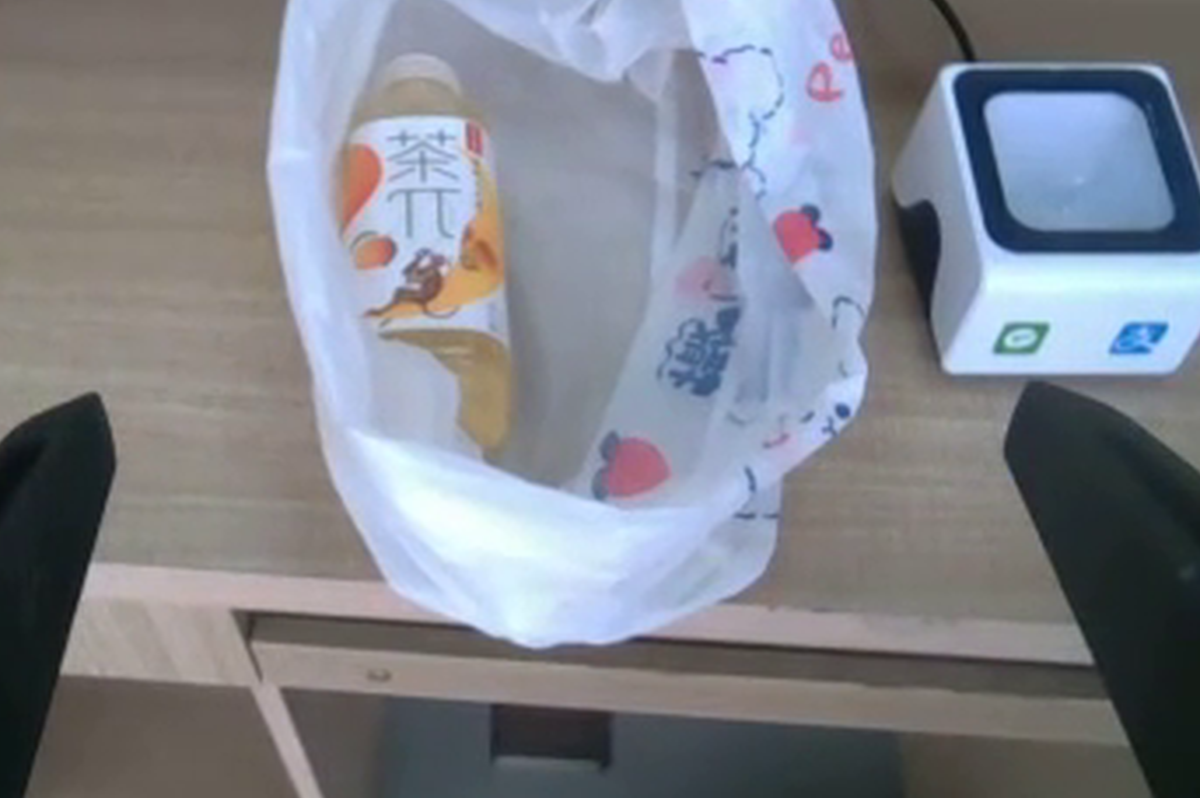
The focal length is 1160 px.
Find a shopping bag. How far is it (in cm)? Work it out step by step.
Pixel: (732, 355)
Edges: (278, 238), (876, 238)
Size in pixels = 876 - 278 = 598 px
Real size ≈ 21.2 cm
Distance = focal length * real size / size in pixels = 1160 * 21.2 / 598 = 41.1 cm
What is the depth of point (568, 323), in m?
0.470
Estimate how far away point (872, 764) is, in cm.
110.3
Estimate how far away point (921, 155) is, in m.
0.472
